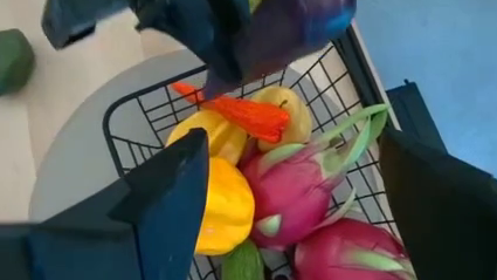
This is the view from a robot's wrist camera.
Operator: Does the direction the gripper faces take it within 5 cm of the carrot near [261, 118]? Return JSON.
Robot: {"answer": false}
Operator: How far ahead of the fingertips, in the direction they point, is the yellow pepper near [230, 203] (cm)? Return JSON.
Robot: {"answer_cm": 15.2}
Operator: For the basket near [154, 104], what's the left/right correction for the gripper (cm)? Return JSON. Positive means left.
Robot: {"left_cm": 11.9}
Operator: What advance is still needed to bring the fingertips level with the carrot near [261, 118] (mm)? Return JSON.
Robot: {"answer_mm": 223}
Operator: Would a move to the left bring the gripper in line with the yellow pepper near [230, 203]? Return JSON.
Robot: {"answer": true}
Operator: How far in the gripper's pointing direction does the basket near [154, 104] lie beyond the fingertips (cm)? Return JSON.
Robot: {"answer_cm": 30.4}
